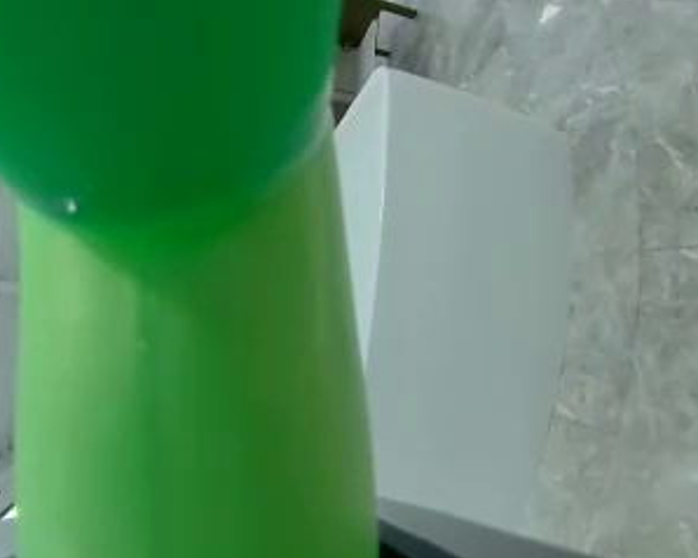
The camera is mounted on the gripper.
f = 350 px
sensor-to-green bottle at (183, 308) distance:
2.0 in
more remote of the surface at (167, 219) and the surface at (411, 111):
the surface at (411, 111)
farther from lens, the surface at (368, 97) or the surface at (385, 48):
the surface at (385, 48)
depth reading for the surface at (354, 125):
40.1 in
lens-to-surface at (509, 41) distance:
48.8 in
the surface at (399, 214) z distance from camera:
30.6 in
real distance the green bottle at (183, 308) to the surface at (354, 125):
42.0 in
Euclidean the surface at (399, 214)–the surface at (411, 111):
9.9 in
